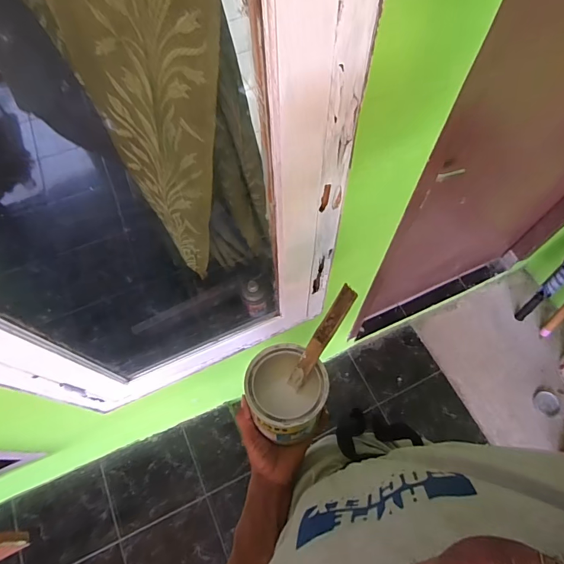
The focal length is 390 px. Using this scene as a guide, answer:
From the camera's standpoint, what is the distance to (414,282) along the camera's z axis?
1.578 meters

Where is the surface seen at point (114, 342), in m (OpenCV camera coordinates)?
(-0.314, 0.113, 0.728)

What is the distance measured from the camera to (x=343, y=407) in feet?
5.037

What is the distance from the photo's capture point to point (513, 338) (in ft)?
5.339

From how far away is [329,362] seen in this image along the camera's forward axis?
5.110 feet

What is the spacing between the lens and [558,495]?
247 mm

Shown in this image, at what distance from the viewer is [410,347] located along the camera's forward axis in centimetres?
158.9

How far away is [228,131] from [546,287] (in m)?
1.447

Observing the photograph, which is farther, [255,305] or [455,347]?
[455,347]

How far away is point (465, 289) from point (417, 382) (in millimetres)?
477

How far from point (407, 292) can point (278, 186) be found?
1.229 m

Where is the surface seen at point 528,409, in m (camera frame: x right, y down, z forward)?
(0.938, 0.483, 1.474)

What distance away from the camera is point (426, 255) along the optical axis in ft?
5.027

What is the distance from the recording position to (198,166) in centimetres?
50.1

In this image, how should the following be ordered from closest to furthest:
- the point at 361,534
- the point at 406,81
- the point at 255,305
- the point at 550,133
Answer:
1. the point at 361,534
2. the point at 406,81
3. the point at 255,305
4. the point at 550,133

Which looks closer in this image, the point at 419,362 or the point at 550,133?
the point at 550,133

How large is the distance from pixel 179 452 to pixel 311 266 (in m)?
1.019

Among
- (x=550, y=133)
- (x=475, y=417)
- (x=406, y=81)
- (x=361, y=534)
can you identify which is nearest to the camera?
(x=361, y=534)

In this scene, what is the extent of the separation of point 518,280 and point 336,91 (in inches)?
62.58

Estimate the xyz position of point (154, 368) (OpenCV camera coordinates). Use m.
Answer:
(-0.291, 0.197, 0.884)

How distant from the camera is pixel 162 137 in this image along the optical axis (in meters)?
0.449

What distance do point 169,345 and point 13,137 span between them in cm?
204.4

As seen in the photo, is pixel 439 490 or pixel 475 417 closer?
pixel 439 490
